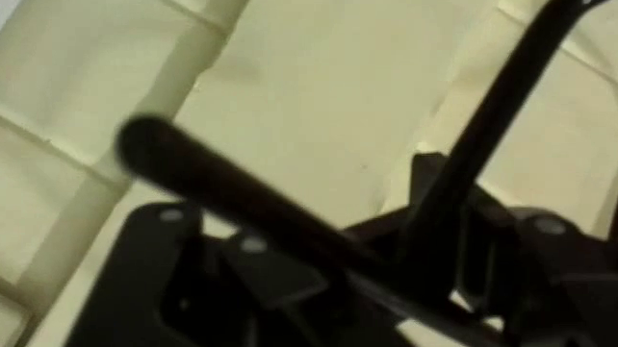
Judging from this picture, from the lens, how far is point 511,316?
125 mm

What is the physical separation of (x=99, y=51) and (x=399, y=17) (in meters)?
0.136

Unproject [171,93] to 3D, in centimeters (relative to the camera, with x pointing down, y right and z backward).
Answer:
(-3.6, -6.1, -31.4)

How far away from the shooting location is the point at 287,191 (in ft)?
1.010

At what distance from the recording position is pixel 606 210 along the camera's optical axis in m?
0.347

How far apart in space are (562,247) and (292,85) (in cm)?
20.1

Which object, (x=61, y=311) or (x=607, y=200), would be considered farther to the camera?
(x=607, y=200)

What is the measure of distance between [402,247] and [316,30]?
203 mm

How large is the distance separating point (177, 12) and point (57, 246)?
115 mm

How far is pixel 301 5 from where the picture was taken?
314 millimetres

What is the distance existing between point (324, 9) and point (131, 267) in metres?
0.223

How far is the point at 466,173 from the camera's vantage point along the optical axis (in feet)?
0.461

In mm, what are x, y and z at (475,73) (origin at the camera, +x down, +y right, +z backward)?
(-48, 79, -333)

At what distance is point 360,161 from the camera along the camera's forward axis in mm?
315

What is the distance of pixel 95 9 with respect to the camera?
0.309m

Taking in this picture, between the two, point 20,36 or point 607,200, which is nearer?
point 20,36

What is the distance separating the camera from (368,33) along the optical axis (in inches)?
12.53

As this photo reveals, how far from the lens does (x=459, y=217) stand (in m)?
0.137

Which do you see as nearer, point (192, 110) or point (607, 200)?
point (192, 110)

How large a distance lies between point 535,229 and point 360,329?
4.4 cm

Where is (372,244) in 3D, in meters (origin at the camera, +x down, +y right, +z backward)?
(0.013, 0.012, -0.133)
